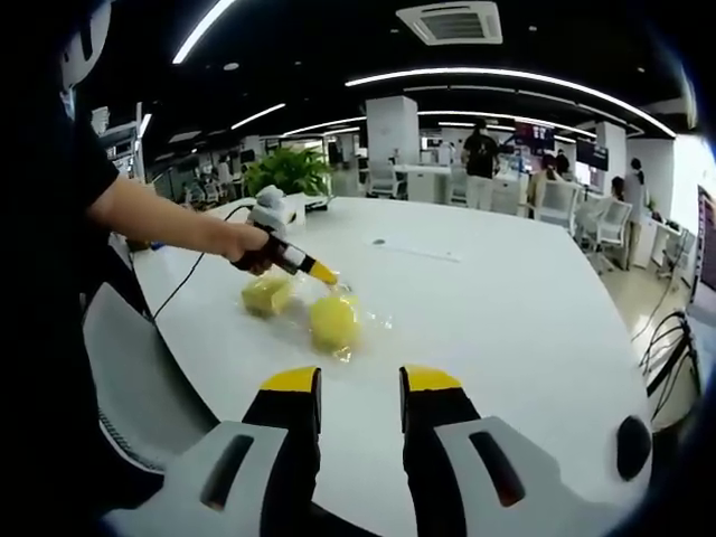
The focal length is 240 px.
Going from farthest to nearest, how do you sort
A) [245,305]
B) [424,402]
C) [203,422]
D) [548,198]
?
[548,198] → [245,305] → [203,422] → [424,402]

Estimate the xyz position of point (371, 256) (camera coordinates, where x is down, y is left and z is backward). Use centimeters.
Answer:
(-2.0, -3.3, -62.1)

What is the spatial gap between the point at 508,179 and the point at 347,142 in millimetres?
4021

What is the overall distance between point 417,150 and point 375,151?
112.2cm

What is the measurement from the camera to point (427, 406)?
7.2cm

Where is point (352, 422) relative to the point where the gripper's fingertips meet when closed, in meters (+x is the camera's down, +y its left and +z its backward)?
(0.126, 0.019, -0.100)

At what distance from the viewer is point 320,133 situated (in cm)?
514.5

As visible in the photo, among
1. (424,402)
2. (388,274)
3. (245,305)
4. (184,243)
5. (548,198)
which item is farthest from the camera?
(548,198)

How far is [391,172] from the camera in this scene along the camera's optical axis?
11.238 feet

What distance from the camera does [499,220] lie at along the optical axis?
854mm

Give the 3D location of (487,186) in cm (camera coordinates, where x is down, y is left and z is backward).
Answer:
(-94.0, -153.7, -244.2)

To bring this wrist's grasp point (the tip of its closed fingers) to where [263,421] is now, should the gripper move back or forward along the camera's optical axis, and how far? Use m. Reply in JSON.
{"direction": "back", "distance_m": 0.065}

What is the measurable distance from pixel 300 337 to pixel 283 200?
23.0 cm

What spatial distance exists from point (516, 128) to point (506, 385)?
341.2 centimetres

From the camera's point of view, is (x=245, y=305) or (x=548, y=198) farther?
(x=548, y=198)

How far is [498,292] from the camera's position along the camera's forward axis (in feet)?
1.39

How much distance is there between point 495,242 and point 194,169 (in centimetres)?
621.5

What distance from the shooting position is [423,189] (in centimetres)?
314.9

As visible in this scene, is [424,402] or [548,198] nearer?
[424,402]

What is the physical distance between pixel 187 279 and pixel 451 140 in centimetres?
636.4

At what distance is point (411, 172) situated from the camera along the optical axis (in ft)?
10.23

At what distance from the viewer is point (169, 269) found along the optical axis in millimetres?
653

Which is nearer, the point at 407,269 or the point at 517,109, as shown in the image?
the point at 407,269

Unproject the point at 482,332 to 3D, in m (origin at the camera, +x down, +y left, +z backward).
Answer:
(0.111, -0.200, -0.335)

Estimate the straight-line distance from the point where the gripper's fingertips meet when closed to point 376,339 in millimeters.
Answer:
233

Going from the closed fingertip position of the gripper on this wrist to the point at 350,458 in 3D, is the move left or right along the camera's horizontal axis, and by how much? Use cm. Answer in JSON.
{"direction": "left", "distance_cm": 2.0}

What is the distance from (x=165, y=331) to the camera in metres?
0.36
